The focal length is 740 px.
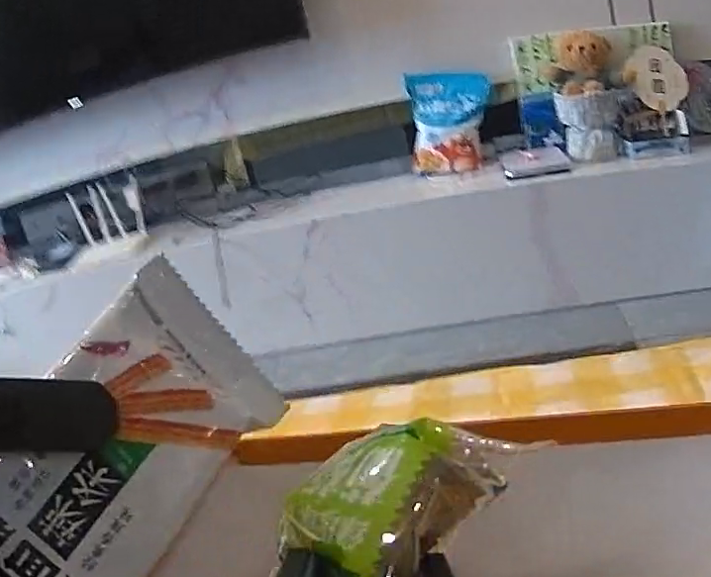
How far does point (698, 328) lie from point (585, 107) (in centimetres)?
53.3

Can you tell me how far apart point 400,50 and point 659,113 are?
0.609 m

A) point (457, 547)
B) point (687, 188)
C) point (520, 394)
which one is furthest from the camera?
point (687, 188)

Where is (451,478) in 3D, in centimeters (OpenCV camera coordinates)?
(1.7, 3.3, 12.8)

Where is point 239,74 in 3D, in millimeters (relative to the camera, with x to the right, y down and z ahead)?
(-281, -527, 1754)

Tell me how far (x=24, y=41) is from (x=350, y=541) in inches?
73.97

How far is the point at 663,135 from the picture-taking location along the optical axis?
1.558m

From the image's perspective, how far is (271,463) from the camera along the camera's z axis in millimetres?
356

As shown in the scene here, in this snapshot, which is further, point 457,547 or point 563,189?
point 563,189

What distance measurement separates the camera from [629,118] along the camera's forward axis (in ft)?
5.153

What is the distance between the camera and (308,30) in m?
1.601

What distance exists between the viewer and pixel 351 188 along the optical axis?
70.58 inches

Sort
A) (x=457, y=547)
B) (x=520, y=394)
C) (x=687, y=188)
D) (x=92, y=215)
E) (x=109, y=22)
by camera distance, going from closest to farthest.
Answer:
1. (x=457, y=547)
2. (x=520, y=394)
3. (x=687, y=188)
4. (x=109, y=22)
5. (x=92, y=215)

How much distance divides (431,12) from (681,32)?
596mm

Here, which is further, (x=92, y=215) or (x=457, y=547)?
(x=92, y=215)

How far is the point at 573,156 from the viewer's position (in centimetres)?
161.6

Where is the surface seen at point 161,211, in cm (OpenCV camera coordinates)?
(-49.6, -20.6, 187.1)

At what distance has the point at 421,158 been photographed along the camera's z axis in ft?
5.658

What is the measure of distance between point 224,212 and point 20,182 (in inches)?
24.94

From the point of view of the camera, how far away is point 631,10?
1586 millimetres

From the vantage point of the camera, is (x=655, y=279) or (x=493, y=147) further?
(x=493, y=147)

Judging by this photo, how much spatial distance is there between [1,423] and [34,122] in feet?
6.032

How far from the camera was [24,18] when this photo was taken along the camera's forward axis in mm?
1641
